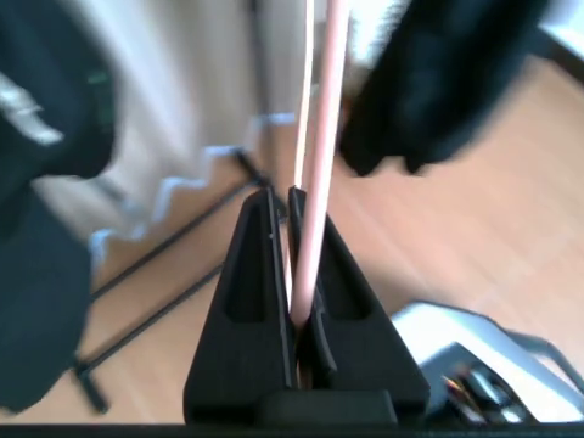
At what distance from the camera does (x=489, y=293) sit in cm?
118.3

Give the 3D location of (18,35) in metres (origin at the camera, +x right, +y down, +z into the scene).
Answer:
(-0.327, -0.220, 0.444)

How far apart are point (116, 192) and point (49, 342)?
62.3 cm

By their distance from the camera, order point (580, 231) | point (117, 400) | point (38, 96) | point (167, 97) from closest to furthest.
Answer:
point (38, 96)
point (167, 97)
point (117, 400)
point (580, 231)

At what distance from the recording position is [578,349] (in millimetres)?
1141

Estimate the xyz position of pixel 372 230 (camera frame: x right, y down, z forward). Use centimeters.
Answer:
(23.8, 3.4, 123.4)

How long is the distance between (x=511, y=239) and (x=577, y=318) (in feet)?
0.859

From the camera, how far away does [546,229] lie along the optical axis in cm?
124.3

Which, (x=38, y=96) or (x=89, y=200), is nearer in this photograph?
(x=38, y=96)

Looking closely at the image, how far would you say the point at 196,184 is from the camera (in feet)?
4.172

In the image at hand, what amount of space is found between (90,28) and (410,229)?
3.223 feet

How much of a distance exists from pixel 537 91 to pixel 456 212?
51.7 cm

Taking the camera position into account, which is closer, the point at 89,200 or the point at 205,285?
the point at 89,200

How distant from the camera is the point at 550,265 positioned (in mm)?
1210

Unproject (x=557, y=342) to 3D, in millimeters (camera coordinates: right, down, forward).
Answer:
(712, 334, 1147)

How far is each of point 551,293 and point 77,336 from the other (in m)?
1.218

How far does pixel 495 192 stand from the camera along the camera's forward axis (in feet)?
4.186

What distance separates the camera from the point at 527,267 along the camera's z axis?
120.8 cm

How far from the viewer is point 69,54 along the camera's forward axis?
518mm

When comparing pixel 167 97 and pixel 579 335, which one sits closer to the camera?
pixel 167 97

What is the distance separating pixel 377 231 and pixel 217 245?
0.488 metres

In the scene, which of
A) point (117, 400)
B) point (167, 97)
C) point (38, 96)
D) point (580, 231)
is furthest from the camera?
point (580, 231)

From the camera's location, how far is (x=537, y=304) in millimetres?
1176
